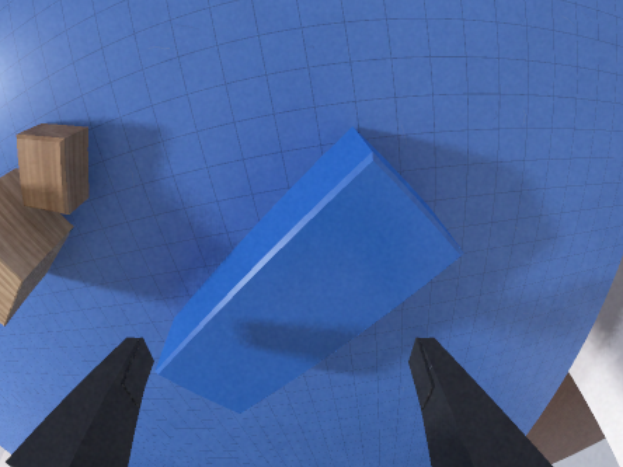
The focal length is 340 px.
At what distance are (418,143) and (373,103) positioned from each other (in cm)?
2.5

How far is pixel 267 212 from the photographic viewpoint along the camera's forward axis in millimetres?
140

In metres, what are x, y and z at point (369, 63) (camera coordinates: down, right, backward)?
(-0.063, 0.021, -0.112)

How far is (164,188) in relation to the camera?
0.434 ft

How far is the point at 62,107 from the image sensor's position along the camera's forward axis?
0.11 m

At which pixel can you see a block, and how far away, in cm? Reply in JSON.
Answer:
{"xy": [307, 278], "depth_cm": 10.8}

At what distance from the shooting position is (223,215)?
0.14m

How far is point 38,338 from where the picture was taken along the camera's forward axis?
0.18m

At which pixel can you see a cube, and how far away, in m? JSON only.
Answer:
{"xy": [3, 246], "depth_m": 0.097}

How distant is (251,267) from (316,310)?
0.03m

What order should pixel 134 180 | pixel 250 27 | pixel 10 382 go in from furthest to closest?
pixel 10 382
pixel 134 180
pixel 250 27

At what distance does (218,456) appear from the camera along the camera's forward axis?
259mm

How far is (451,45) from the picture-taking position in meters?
0.11

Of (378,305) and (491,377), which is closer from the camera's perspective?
(378,305)

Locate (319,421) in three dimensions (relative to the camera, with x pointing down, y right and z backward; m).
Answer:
(0.141, 0.005, -0.225)

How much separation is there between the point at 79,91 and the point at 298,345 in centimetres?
13.9

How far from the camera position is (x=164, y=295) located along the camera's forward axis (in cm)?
16.0

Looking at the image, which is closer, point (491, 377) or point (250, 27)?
point (250, 27)

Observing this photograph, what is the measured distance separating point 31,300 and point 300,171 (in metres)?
0.19
